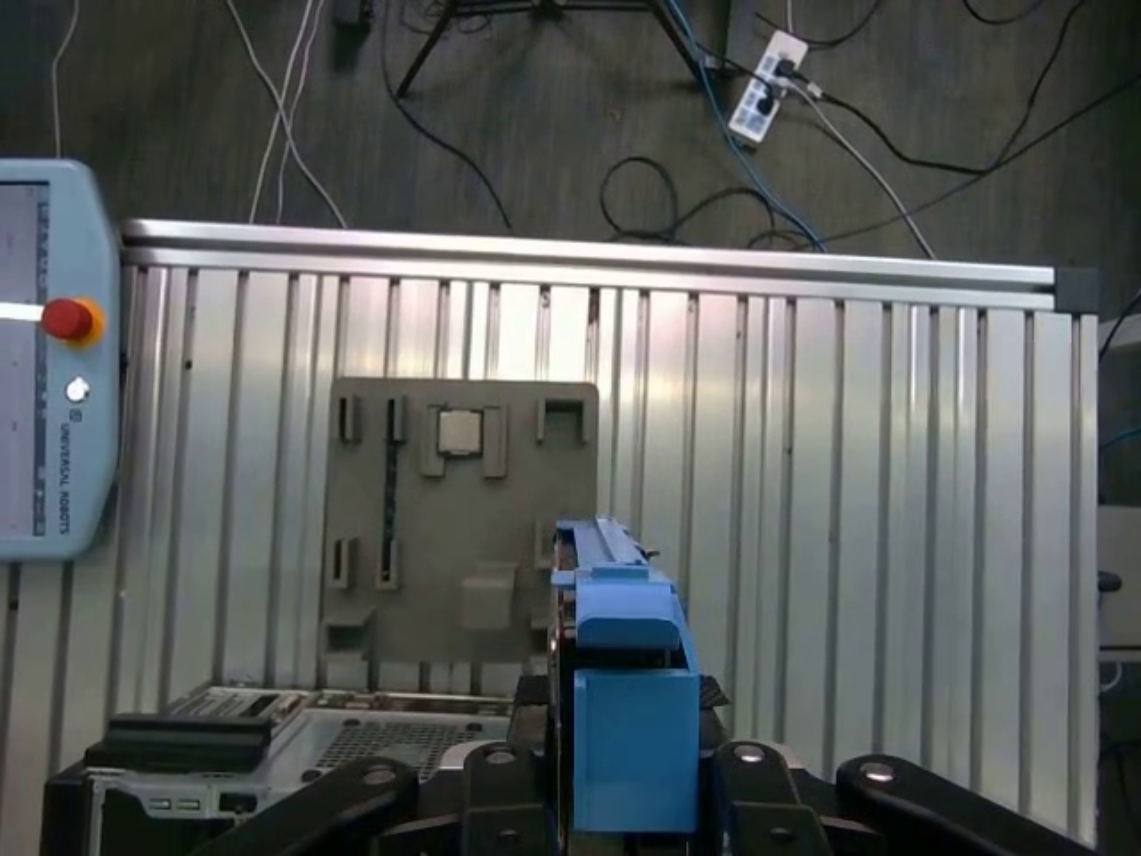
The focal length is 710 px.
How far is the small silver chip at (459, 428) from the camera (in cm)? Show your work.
True size ≈ 3.4 cm
Edge pixels: (459, 411), (459, 455)
Size in pixels = 455 − 411 = 44 px
Distance = focal length × true size ÷ size in pixels = 710 × 3.4 ÷ 44 = 54.9 cm
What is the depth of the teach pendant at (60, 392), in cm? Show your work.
True size ≈ 29.5 cm
Edge pixels: (60, 159), (60, 560)
Size in pixels = 560 − 159 = 401 px
Distance = focal length × true size ÷ size in pixels = 710 × 29.5 ÷ 401 = 52.2 cm
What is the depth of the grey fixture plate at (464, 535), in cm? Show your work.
True size ≈ 24.0 cm
Edge pixels: (453, 690), (464, 380)
Size in pixels = √((464 − 453)² + (690 − 380)²) = 310 px
Distance = focal length × true size ÷ size in pixels = 710 × 24.0 ÷ 310 = 55.0 cm
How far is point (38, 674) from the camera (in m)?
0.536
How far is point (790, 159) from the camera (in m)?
1.440
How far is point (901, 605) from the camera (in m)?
0.562
